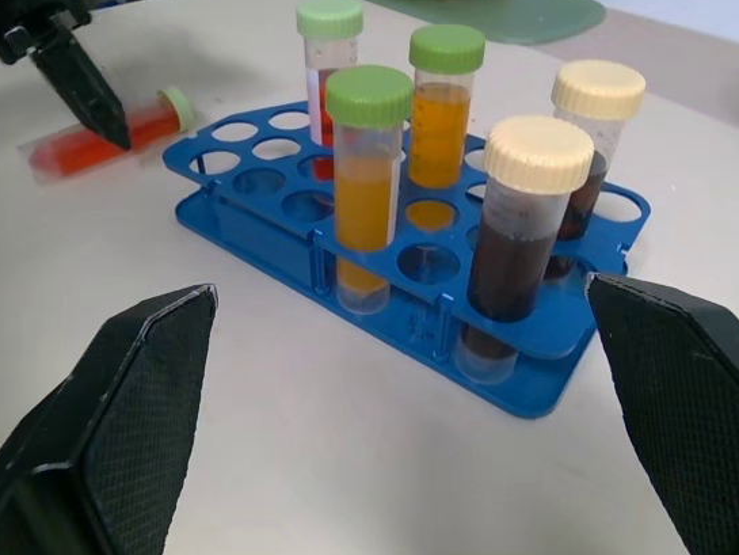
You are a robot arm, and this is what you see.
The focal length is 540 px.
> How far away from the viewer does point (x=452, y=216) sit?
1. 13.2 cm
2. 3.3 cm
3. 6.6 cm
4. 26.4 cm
4
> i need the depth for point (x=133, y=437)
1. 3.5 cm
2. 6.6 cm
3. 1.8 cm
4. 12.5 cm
2
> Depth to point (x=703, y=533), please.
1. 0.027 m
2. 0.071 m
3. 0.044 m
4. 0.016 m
2
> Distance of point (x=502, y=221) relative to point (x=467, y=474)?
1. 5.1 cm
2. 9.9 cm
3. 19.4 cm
2
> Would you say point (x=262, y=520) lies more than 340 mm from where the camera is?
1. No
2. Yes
1
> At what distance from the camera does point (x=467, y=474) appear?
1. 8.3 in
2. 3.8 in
1
